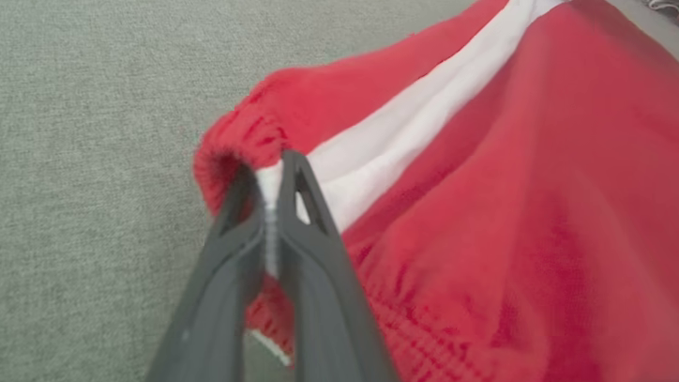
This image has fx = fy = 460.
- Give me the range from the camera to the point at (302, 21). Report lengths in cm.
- 25.6 centimetres from the camera.
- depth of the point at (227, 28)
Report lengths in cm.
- Roughly 22.9 centimetres from the viewpoint.
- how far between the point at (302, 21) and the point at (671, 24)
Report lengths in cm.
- I get 38.1 centimetres.
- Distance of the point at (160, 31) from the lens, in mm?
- It's 212 millimetres away.
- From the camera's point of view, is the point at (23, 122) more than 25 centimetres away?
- No.
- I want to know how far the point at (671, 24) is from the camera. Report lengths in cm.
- 44.3 centimetres or so.
